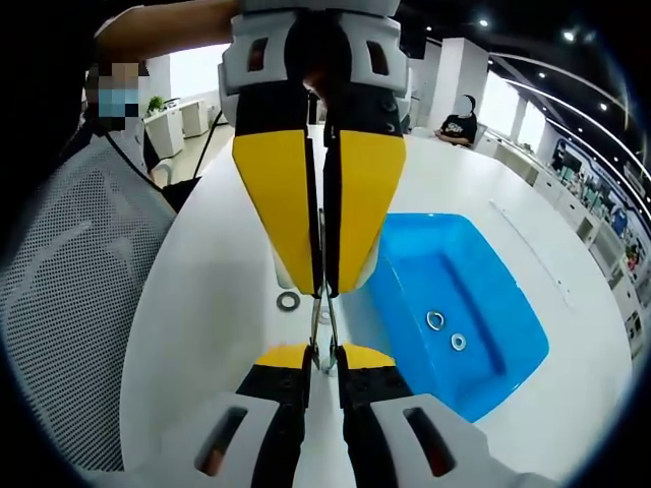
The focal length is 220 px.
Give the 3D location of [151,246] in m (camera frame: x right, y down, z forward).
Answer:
(-0.218, -0.002, 0.201)

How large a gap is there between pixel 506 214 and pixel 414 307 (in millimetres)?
367

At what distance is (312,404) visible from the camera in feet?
0.370

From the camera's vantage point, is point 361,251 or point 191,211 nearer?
point 361,251

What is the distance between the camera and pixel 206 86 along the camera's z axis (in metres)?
2.814

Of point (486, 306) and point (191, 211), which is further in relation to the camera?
point (191, 211)

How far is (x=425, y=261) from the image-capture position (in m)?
0.211

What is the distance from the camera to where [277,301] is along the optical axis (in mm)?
168

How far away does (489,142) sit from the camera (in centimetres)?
203.8

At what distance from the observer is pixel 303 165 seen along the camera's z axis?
0.054 metres

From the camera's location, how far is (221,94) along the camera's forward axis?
2.15 inches

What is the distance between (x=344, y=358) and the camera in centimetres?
8.6

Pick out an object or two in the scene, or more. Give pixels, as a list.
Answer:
- tweezers (334, 327)

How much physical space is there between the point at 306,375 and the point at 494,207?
0.467 metres

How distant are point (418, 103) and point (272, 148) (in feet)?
14.977

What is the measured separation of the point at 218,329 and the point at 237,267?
6.5 cm

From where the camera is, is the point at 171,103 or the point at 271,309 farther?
the point at 171,103

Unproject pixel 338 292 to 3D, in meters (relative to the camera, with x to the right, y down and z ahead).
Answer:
(0.003, 0.013, 0.061)
